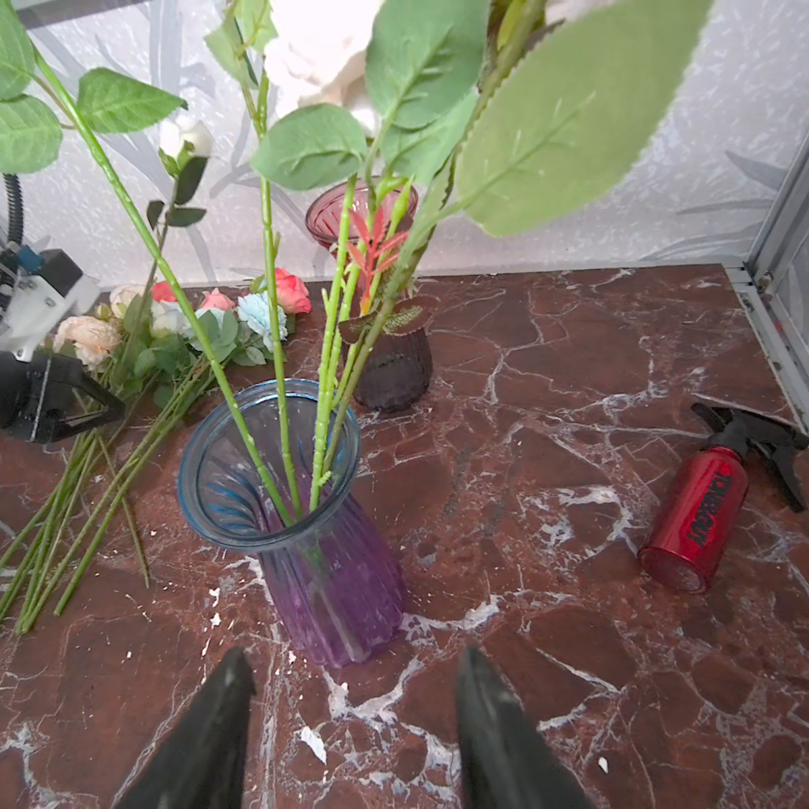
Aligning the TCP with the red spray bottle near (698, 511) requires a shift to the right.
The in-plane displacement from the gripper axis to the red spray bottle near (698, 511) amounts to 27.5 cm to the right and 13.7 cm down.
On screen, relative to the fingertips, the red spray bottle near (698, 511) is higher.
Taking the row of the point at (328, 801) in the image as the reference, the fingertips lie above it.
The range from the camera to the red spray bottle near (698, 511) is 35.1 cm.
